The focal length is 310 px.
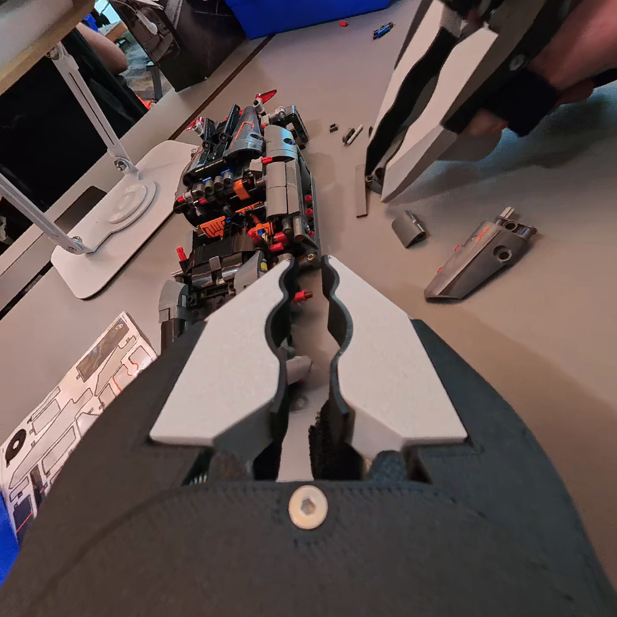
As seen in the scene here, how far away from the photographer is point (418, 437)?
6.5cm

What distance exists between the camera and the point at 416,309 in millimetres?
181

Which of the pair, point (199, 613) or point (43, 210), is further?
point (43, 210)

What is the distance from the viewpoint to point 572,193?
6.85 inches

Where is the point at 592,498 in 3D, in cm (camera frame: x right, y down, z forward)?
(10.8, 7.1, 12.0)

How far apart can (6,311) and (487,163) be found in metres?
0.56

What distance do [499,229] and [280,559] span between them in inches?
7.04

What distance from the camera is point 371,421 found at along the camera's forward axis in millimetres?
68

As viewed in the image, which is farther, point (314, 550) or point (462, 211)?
point (462, 211)

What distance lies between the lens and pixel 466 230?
19.0 centimetres

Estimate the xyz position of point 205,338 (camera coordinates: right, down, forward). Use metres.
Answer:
(-0.029, 0.008, 0.088)

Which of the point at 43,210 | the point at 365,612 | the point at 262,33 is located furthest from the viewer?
the point at 43,210

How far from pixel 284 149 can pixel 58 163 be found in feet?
3.27

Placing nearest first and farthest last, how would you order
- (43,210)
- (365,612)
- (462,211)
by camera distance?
1. (365,612)
2. (462,211)
3. (43,210)

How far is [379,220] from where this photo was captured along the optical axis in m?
0.22

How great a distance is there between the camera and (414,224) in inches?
7.77

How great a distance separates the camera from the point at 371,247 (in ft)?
0.70

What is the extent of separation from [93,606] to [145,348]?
23.7 centimetres

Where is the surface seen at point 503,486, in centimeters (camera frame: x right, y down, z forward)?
(3.5, 3.2, 5.7)

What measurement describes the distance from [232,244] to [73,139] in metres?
1.01

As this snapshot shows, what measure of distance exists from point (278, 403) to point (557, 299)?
0.516ft

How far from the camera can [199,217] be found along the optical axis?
0.27m

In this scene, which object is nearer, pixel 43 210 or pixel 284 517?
pixel 284 517
